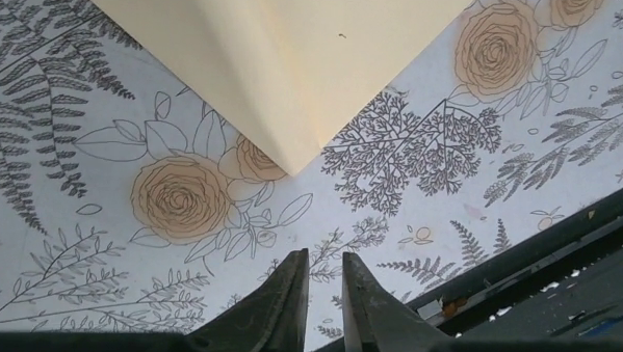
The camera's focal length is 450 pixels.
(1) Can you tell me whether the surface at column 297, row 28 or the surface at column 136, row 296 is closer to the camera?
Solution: the surface at column 297, row 28
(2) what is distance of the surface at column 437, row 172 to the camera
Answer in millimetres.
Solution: 209 mm
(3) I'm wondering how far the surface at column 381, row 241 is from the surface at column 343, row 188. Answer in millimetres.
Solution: 37 mm
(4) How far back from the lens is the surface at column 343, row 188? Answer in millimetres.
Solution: 202 mm
